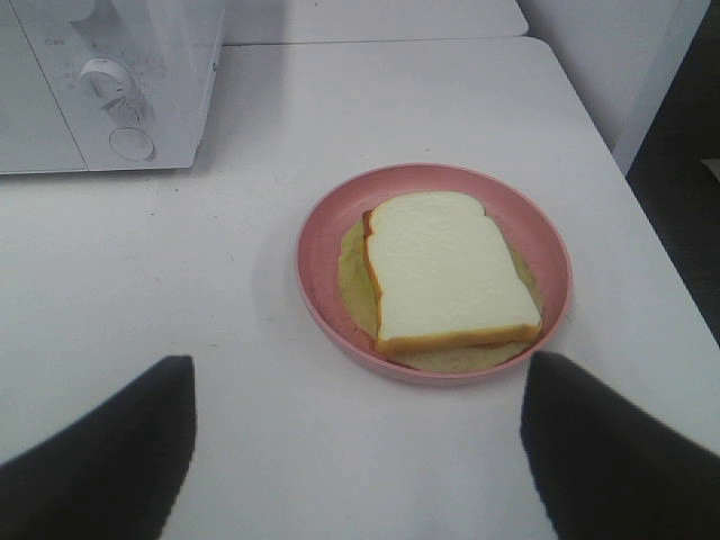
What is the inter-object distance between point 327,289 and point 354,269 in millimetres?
26

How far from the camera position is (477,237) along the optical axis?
0.41m

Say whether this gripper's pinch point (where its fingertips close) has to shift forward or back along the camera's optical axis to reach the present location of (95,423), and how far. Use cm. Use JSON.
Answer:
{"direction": "back", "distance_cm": 3.3}

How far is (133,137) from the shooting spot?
484 mm

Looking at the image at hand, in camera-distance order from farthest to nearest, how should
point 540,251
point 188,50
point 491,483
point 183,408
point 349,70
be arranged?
point 349,70
point 188,50
point 540,251
point 491,483
point 183,408

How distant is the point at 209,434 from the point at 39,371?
0.13 meters

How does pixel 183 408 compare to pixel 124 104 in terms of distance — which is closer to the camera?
pixel 183 408

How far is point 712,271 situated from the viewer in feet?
4.16

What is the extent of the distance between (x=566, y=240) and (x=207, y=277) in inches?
11.63

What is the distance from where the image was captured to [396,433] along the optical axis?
14.03 inches

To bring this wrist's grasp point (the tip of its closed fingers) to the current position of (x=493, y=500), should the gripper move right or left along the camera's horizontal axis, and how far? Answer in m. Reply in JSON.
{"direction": "right", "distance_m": 0.078}

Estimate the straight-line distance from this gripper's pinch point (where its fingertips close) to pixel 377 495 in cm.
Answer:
24.0

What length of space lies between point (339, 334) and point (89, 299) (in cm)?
19.9

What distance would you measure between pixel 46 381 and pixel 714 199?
1.53 m

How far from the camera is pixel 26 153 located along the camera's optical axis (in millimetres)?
492

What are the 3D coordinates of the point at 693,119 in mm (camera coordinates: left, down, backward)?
(-965, -369, -1640)

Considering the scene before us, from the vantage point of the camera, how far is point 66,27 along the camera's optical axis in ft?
1.34

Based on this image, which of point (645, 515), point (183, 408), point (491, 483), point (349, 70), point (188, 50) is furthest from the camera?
point (349, 70)

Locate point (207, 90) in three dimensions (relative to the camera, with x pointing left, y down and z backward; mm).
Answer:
(153, -158, -568)

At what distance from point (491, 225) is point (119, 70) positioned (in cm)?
30.4

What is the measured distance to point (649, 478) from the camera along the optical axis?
0.07 m

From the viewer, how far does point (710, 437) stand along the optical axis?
14.04 inches

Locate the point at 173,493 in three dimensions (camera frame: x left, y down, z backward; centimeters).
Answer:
(3.5, 4.6, -10.7)

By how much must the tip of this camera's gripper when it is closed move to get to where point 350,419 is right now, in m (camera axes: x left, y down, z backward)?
(0.006, 0.080, -0.243)

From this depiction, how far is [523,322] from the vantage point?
36.4 centimetres

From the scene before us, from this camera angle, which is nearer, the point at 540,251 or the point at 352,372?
the point at 352,372

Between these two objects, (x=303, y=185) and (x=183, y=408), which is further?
(x=303, y=185)
